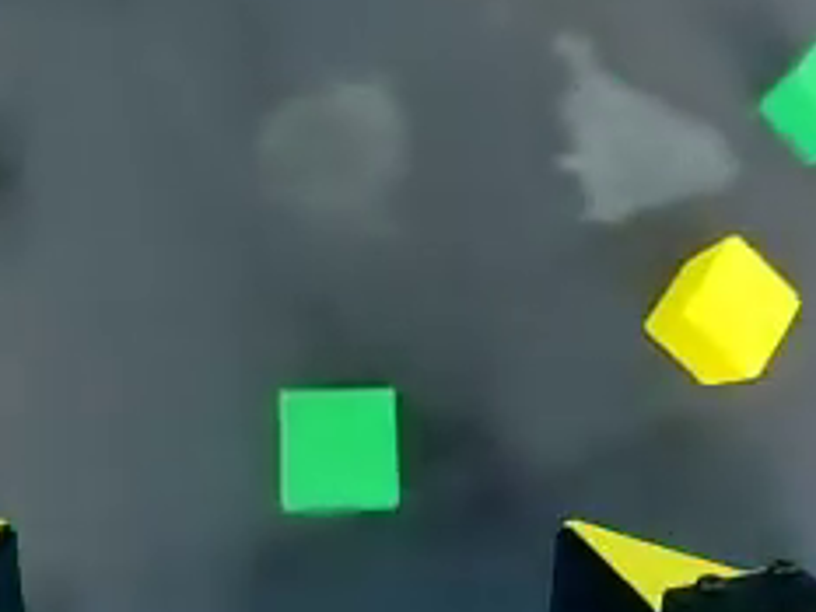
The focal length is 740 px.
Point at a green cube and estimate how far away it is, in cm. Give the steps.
Pixel: (341, 431)
Opposite edges: (339, 389), (339, 512)
Span in pixels = 512 - 389 = 123 px
True span ≈ 3.0 cm
Distance from the camera = focal length × true span / span in pixels = 740 × 3.0 / 123 = 18.0 cm
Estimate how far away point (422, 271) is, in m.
0.215
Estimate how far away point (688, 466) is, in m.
0.195
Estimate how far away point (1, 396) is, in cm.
21.9
